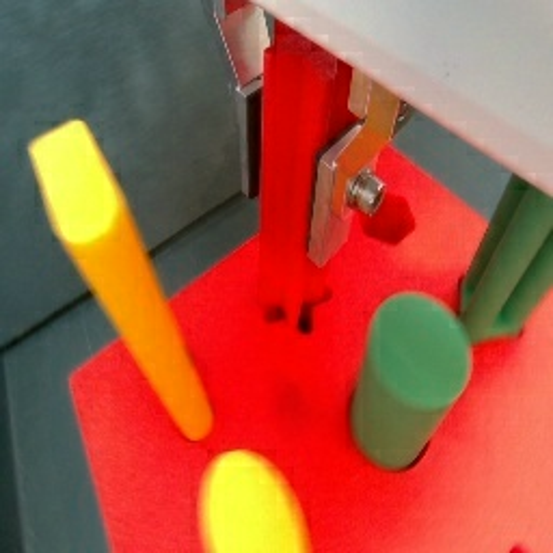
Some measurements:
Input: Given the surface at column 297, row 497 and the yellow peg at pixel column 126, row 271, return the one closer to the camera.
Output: The yellow peg at pixel column 126, row 271.
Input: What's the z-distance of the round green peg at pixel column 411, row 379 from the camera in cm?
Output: 10.6 cm from the camera.
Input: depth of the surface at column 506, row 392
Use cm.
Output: Depth: 15.1 cm.
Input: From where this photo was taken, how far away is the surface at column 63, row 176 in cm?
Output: Depth: 8.3 cm.
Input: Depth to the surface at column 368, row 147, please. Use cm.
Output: Its depth is about 10.6 cm.
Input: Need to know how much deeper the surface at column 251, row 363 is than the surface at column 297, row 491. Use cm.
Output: Approximately 2.8 cm.
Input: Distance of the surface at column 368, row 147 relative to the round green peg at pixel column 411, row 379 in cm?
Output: Looks like 5.6 cm.
